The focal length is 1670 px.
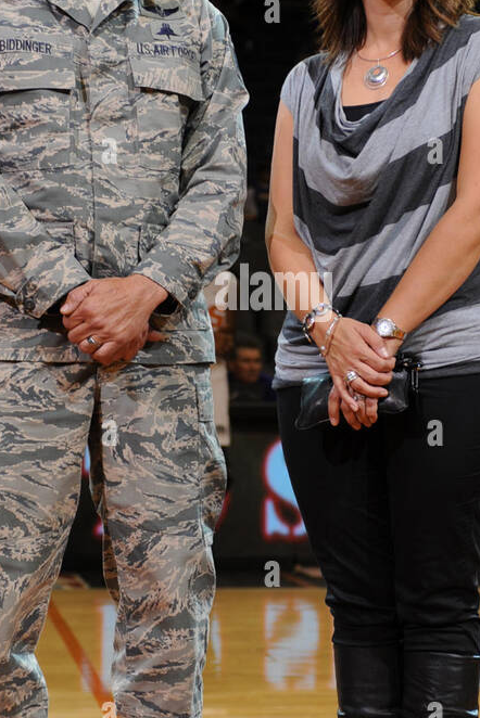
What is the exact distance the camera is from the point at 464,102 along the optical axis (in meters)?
2.83

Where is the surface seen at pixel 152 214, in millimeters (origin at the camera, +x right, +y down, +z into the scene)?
(-156, -258, 2980)

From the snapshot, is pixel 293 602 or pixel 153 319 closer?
pixel 153 319

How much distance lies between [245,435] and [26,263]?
599cm

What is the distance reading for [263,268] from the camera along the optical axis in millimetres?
11424

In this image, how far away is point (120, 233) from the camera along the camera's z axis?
9.63 ft

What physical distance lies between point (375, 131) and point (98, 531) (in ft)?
19.6

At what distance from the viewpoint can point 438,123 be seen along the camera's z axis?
9.30ft

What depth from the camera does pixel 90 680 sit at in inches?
221

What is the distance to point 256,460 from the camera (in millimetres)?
8786

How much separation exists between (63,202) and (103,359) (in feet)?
1.02

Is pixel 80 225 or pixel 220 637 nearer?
pixel 80 225

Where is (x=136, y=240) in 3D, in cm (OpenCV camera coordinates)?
(-18, -21, 295)

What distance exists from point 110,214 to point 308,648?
3.70 metres

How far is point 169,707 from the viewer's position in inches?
114

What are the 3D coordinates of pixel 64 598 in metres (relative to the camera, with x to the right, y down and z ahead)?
(-0.82, 1.12, 7.88)

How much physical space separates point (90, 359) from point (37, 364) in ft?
0.30

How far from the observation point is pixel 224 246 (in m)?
2.99

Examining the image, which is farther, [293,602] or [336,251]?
[293,602]

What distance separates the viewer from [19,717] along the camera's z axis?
287 cm

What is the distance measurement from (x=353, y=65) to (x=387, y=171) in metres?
0.25
